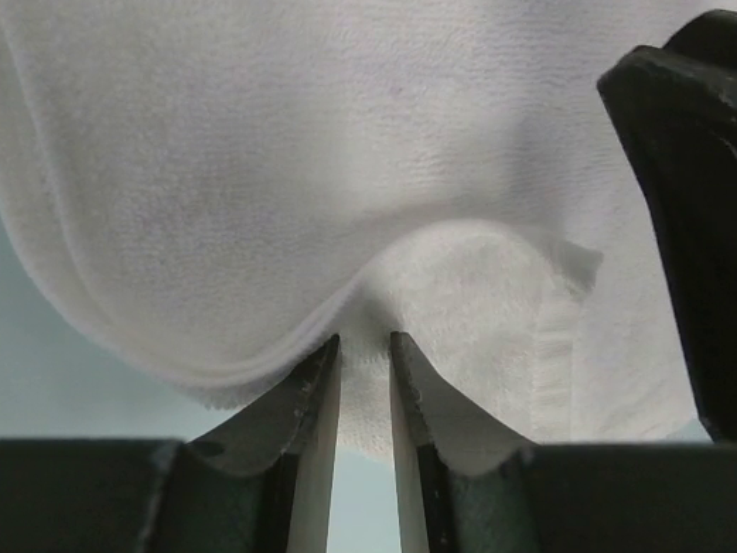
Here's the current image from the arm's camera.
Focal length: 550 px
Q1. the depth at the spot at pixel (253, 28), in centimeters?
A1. roughly 11.1 cm

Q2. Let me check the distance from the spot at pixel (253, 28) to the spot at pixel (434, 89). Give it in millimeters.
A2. roughly 45 mm

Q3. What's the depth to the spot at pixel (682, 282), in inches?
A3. roughly 4.2 in

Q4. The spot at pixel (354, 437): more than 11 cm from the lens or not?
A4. yes

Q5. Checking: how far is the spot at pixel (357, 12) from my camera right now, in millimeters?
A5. roughly 117 mm

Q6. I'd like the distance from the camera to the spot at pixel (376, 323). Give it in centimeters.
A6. roughly 15.5 cm

